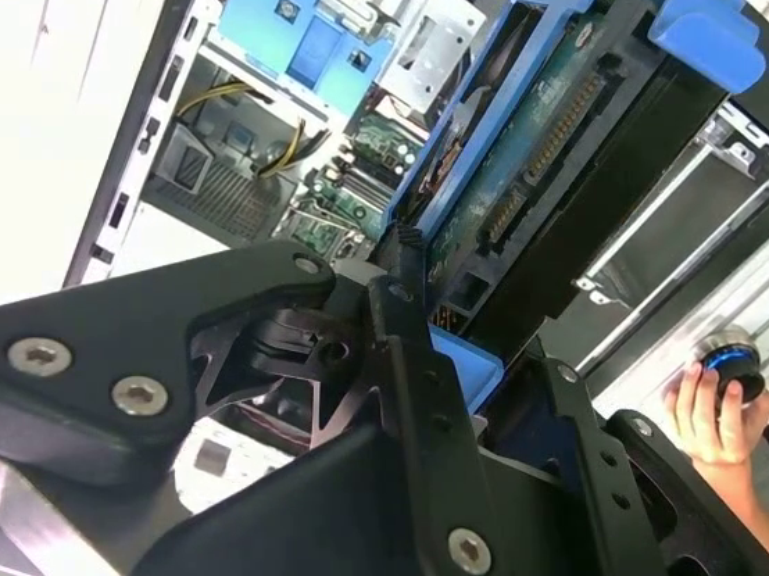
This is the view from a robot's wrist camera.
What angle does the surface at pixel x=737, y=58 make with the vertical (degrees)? Approx. 88°.
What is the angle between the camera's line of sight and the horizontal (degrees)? Approx. 61°.
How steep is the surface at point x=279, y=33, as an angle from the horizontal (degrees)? Approx. 2°.
